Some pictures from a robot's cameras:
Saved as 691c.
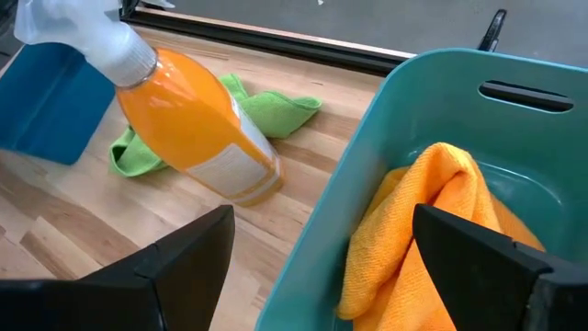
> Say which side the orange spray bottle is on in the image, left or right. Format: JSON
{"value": "left"}
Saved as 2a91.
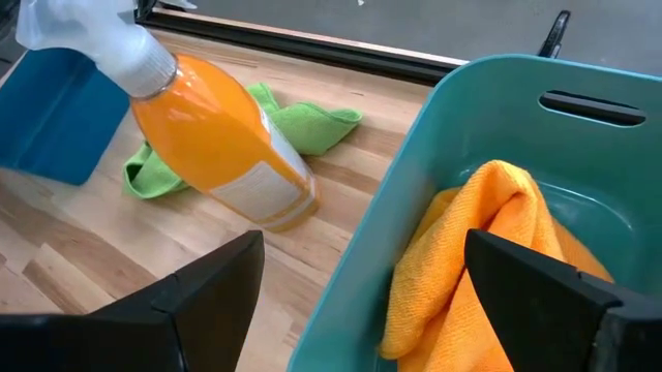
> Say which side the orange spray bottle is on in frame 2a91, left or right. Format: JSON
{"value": "left"}
